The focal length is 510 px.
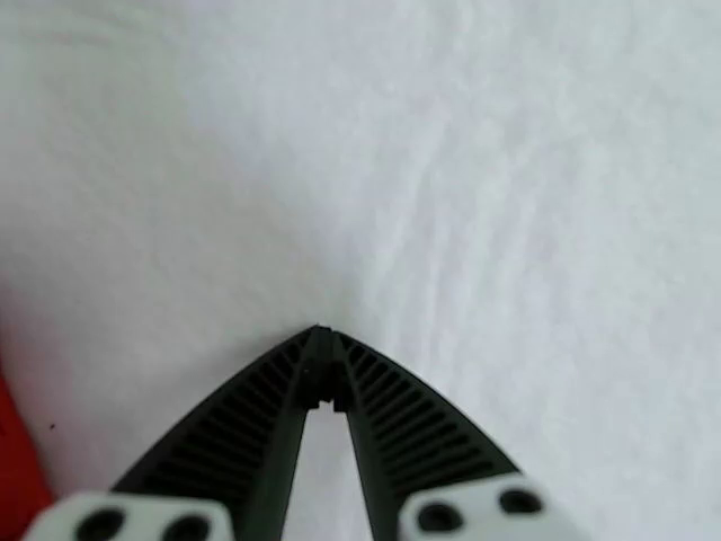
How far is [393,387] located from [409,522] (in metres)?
0.037

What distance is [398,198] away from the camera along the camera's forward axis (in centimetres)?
14.8

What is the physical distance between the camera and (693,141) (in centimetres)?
15.5

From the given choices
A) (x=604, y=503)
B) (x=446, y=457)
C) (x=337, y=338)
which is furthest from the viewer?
(x=604, y=503)

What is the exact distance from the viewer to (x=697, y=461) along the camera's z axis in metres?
0.169

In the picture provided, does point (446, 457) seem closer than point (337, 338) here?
Yes

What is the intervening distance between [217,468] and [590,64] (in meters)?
0.147

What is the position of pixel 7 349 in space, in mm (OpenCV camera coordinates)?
(-103, 23, 149)

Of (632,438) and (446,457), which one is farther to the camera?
(632,438)

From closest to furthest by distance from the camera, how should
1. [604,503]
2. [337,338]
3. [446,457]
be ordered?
[446,457] < [337,338] < [604,503]

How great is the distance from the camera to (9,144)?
0.446ft

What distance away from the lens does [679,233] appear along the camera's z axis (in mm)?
159

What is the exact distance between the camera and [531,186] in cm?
15.6

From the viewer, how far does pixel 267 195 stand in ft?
0.469

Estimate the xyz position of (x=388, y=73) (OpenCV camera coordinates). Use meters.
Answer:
(0.008, -0.054, 0.140)

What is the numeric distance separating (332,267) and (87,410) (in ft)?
0.278

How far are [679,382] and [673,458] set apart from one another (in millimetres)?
26

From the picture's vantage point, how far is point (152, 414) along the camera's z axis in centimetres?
15.2

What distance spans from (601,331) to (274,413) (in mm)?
111

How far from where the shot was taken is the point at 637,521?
171 mm

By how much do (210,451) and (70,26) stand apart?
11.8 cm

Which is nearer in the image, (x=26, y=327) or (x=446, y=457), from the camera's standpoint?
(x=446, y=457)

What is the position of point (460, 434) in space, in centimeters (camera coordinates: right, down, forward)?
(1.8, 3.0, 9.3)
